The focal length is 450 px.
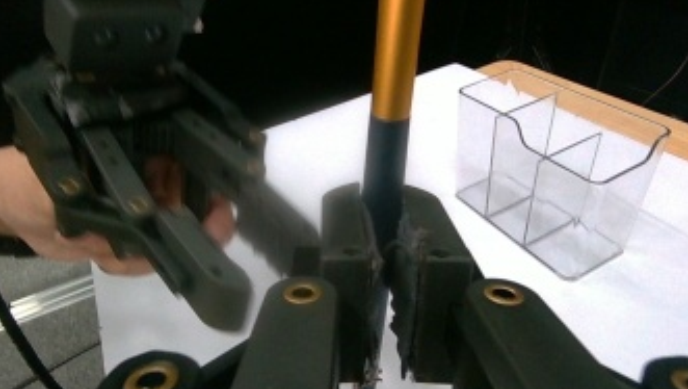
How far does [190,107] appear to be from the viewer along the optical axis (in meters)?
0.20

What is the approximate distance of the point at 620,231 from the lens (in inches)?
12.24

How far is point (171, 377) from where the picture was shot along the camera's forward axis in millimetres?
55

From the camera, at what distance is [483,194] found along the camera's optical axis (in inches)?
14.50

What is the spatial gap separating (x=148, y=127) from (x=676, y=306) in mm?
329

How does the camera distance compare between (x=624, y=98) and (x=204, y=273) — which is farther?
(x=624, y=98)

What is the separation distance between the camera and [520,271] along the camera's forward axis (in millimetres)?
330

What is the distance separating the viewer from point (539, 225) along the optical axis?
12.63 inches

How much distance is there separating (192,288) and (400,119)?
8.2 centimetres

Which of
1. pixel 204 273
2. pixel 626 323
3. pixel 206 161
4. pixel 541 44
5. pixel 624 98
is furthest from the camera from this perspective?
pixel 541 44

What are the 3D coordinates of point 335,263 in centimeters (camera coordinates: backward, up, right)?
(-7.5, -1.1, -0.1)

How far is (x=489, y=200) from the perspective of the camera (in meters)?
0.36

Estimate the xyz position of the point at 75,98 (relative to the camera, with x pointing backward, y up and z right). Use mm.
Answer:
(-169, 37, -102)

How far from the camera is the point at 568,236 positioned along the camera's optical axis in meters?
0.30

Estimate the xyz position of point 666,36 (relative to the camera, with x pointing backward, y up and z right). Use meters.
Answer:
(-1.409, 0.484, 0.985)

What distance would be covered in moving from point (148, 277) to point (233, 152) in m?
0.24

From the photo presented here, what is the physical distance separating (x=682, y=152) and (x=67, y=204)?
52.3cm

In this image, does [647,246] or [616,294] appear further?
[647,246]

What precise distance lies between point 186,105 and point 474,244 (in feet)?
0.81

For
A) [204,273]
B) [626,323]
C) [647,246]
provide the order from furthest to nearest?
[647,246] → [626,323] → [204,273]

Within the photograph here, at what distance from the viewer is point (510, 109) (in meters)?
0.36

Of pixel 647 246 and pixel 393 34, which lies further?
pixel 647 246

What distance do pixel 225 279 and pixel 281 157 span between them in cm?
37.2
